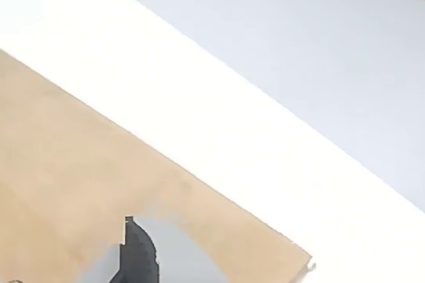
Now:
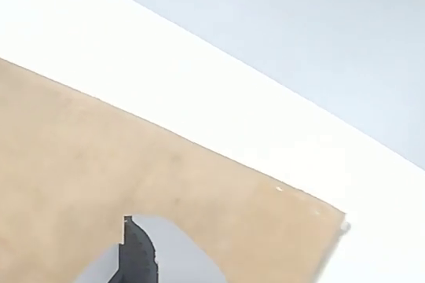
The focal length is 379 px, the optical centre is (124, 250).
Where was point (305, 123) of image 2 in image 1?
[317, 157]
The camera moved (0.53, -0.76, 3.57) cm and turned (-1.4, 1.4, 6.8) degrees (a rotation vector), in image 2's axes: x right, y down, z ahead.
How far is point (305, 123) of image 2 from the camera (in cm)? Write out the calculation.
Match in image 1: (317, 157)
Lens distortion: too large to triangulate
Estimated depth ≈ 36.9 cm
